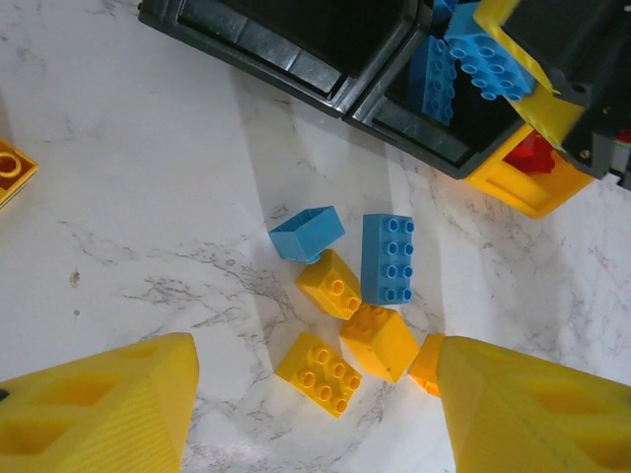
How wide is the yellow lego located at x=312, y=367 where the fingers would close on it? 3.1 cm
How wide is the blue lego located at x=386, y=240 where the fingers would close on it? 3.5 cm
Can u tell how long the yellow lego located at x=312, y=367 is 5.0 cm
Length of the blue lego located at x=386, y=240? 6.3 cm
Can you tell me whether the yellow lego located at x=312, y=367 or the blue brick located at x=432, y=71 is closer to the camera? the yellow lego
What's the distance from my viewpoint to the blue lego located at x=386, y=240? 26.8 cm
